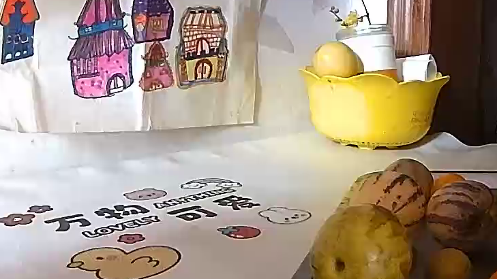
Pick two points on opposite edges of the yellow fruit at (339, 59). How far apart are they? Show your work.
Physical size ≈ 6.2 cm
Edges: (311, 59), (360, 59)
Size in the image = 360 − 311 = 49 px
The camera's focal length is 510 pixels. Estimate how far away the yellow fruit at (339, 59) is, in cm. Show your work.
Distance from the camera = focal length × physical size ÷ size in the image = 510 × 6.2 ÷ 49 = 64.5 cm
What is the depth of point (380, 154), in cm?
64.5
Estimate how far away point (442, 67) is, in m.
0.81
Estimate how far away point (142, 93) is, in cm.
55.2
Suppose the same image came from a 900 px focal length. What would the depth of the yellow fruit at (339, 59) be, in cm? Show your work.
Distance from the camera = focal length × physical size ÷ size in the image = 900 × 6.2 ÷ 49 = 113.9 cm
